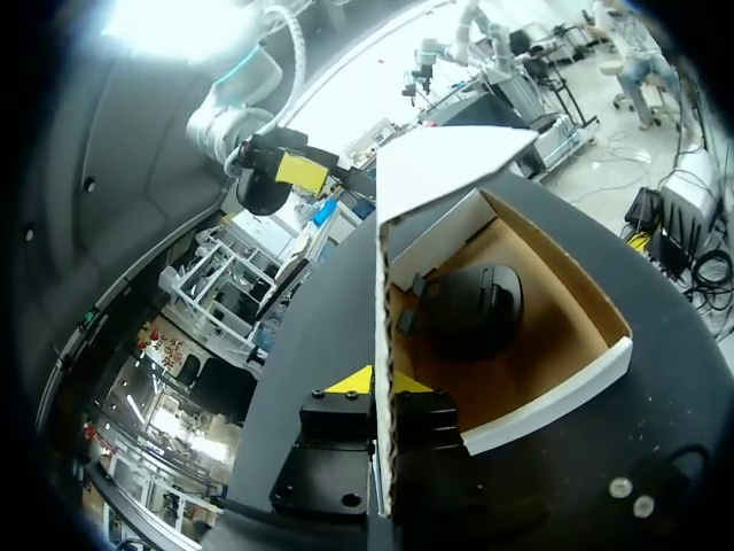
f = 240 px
Camera-to-box at [551, 346] range? (in inches)
=> Looks like 4.6 inches.
how far away is the dark phone stand at [476, 303] from the camera in this shot
(in inches)
=> Somewhere near 6.4 inches.
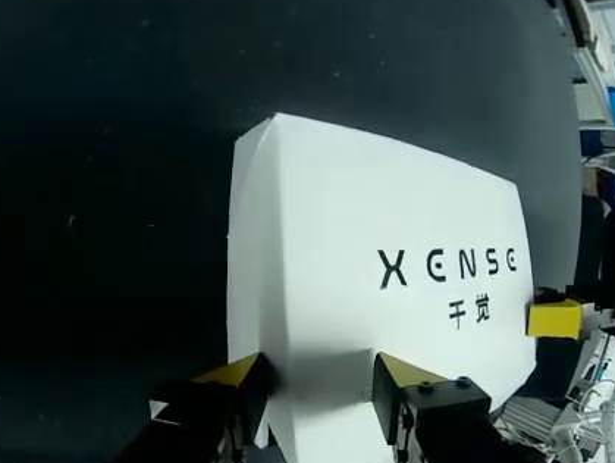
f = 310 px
Camera-to-box at [336, 210] range? (in inches)
=> Looks like 4.7 inches.
how far away is the spot at pixel [137, 244] from the camera in this shot
(in inches)
=> Somewhere near 4.9 inches.
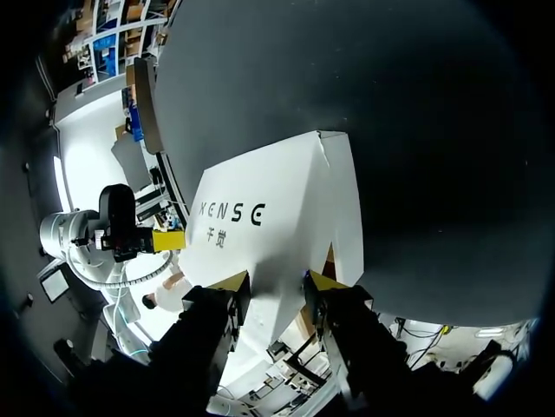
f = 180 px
Camera-to-spot at pixel [417, 289] range? (in inches)
=> Looks like 4.9 inches.
how far away is the spot at pixel [427, 145] from the camera in this shot
(in inches)
=> Somewhere near 3.3 inches.
